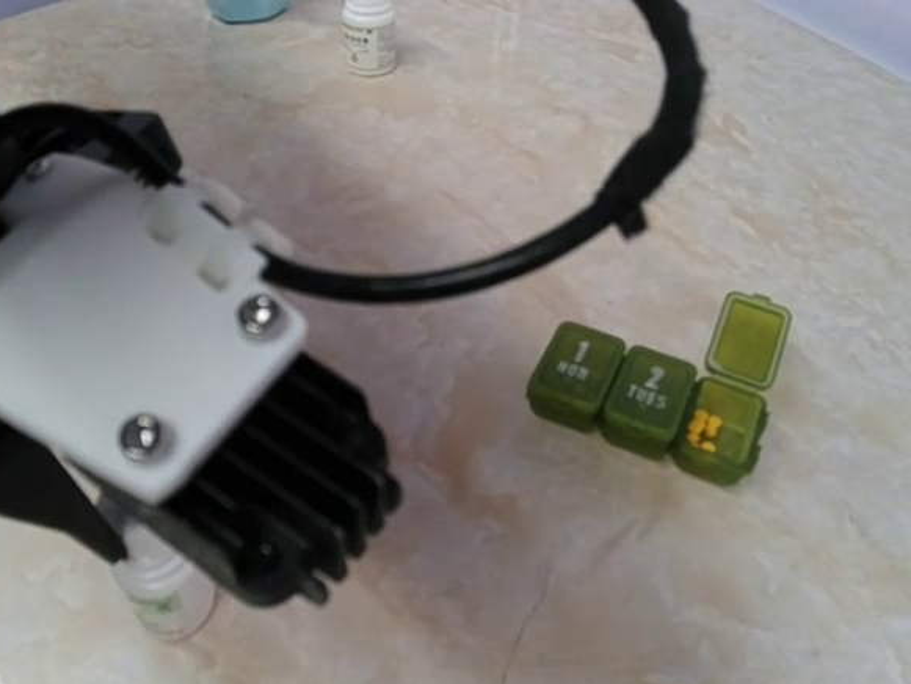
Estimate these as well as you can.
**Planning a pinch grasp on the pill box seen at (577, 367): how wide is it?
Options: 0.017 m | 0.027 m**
0.027 m

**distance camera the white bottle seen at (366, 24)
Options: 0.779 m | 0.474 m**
0.474 m

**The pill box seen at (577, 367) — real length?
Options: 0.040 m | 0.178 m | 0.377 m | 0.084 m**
0.040 m

